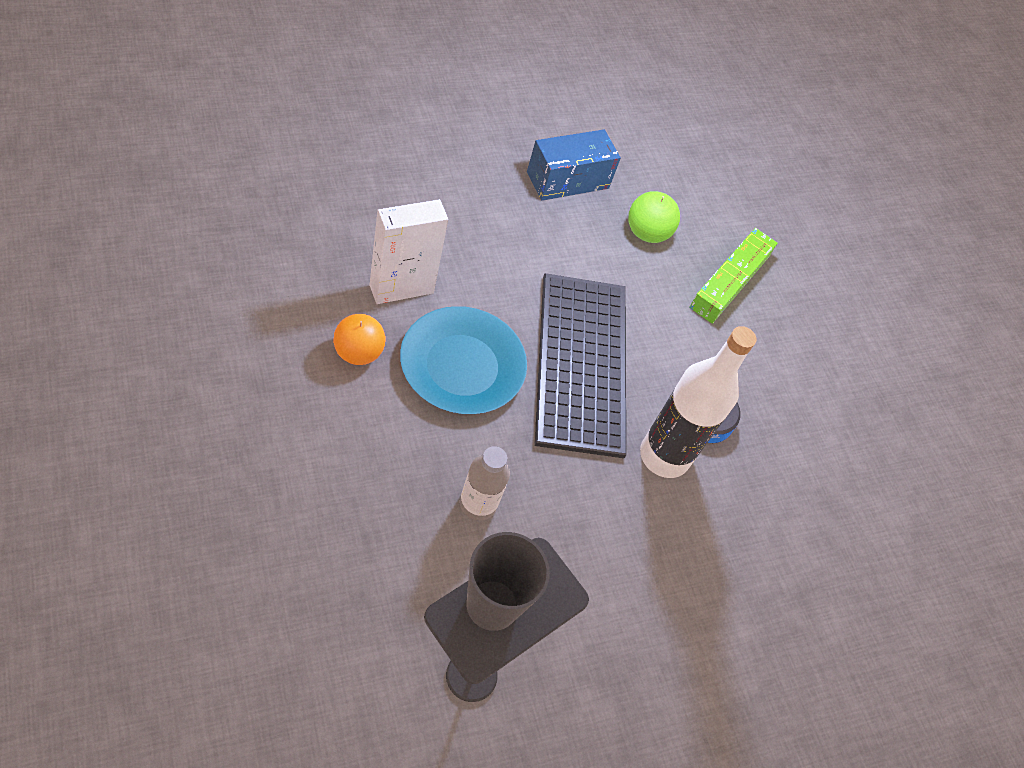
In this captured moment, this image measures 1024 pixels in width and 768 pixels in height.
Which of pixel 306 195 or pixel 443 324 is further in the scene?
pixel 306 195

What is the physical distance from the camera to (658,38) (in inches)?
76.16

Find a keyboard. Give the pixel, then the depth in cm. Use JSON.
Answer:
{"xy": [582, 367], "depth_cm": 147.8}

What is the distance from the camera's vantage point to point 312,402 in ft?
4.545

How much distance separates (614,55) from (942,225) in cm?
67.1

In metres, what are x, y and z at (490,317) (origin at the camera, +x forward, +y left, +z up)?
(1.491, 0.032, 0.098)

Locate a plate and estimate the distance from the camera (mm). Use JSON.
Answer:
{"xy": [463, 360], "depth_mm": 1462}

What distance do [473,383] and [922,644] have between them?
0.709 metres

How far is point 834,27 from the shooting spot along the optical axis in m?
2.056

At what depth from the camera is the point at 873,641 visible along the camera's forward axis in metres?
1.351

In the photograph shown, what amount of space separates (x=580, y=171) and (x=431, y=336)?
39.1 centimetres

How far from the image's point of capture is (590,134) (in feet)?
5.425

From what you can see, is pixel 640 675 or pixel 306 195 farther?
pixel 306 195

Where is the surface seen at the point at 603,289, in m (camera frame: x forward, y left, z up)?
(1.562, -0.142, 0.146)

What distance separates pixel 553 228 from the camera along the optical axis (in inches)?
64.25

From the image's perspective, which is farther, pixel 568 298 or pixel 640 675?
pixel 568 298

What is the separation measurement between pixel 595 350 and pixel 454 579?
41.5cm

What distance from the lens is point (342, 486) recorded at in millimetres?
1328

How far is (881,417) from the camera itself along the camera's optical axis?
61.12 inches
